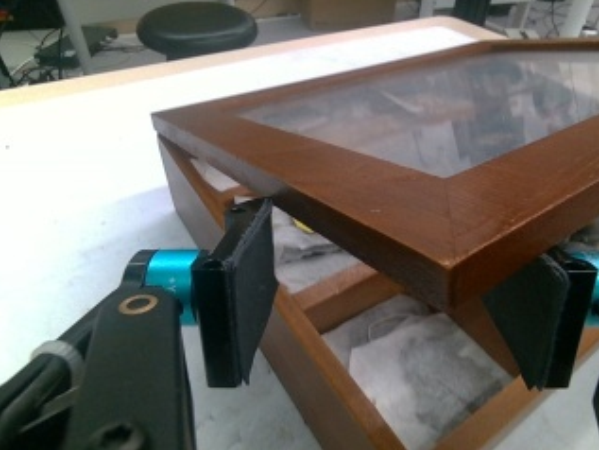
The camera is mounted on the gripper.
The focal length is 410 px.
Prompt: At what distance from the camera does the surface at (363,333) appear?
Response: Around 14.4 centimeters.

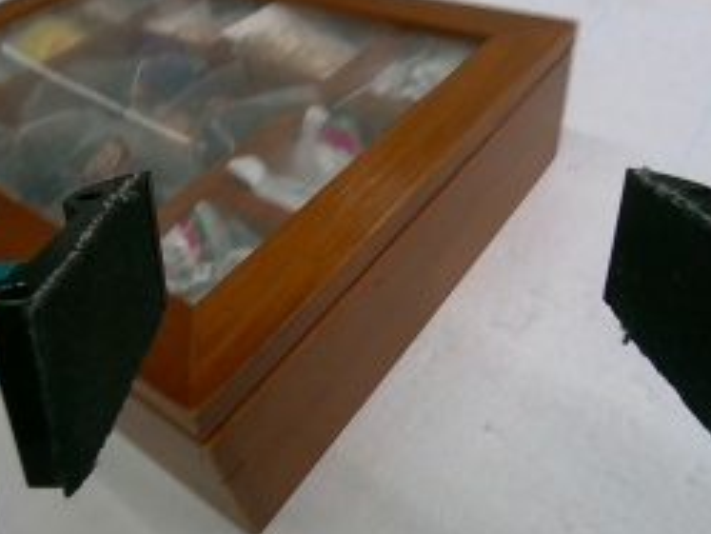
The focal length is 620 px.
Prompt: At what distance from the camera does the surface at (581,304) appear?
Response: Around 21.2 centimeters.

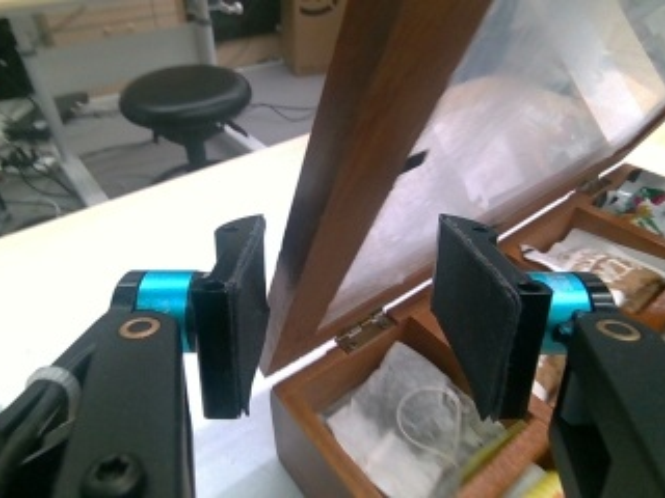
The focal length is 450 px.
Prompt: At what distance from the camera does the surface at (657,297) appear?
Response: Around 19.2 centimeters.

